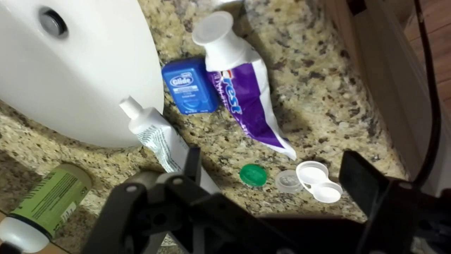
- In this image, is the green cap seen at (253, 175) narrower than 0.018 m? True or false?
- false
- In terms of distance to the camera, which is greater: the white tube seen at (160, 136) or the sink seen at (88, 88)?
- the sink
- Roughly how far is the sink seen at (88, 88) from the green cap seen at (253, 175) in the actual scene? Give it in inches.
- 9.0 in
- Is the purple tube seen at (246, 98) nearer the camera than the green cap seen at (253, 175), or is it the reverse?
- the purple tube
